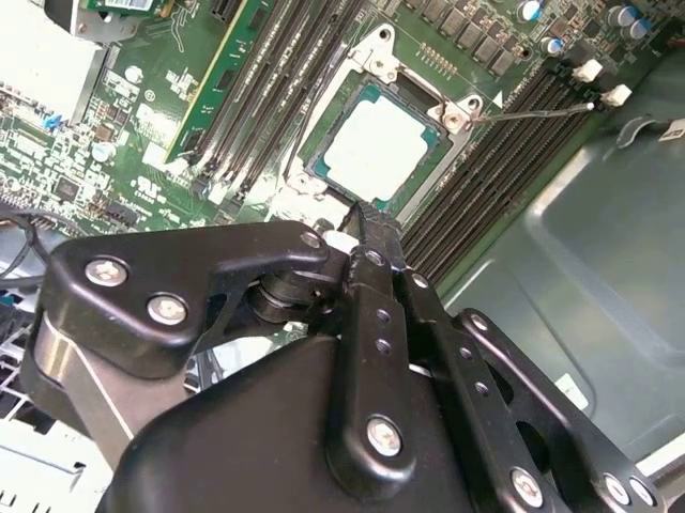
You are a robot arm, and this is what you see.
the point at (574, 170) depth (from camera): 23 cm
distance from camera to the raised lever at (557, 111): 21 cm
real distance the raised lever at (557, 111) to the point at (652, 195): 6 cm
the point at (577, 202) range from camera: 21 cm
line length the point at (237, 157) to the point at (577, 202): 18 cm
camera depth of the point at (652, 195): 18 cm
